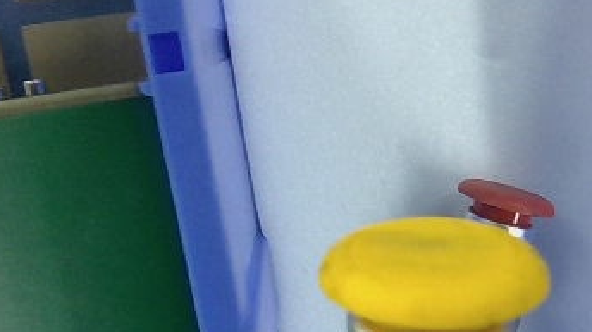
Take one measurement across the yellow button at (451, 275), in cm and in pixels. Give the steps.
Real span: about 4.1 cm
Edge pixels: (320, 279), (547, 273)
Span in pixels = sqrt((547 - 320)^2 + (279 - 273)^2) = 227 px
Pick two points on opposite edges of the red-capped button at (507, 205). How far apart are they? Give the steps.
Real span: about 3.5 cm
Edge pixels: (463, 194), (551, 216)
Span in pixels = sqrt((551 - 463)^2 + (216 - 194)^2) = 91 px
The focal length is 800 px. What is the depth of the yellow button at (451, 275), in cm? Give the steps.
Distance = focal length * real span / span in pixels = 800 * 4.1 / 227 = 14.4 cm
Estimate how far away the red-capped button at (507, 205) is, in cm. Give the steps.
Distance = focal length * real span / span in pixels = 800 * 3.5 / 91 = 30.8 cm
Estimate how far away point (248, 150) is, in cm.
31.8
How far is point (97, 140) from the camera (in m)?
0.271
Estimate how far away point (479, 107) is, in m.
0.326
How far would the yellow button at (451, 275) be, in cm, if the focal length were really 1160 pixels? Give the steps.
Distance = focal length * real span / span in pixels = 1160 * 4.1 / 227 = 21.0 cm
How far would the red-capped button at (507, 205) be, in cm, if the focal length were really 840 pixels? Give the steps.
Distance = focal length * real span / span in pixels = 840 * 3.5 / 91 = 32.3 cm
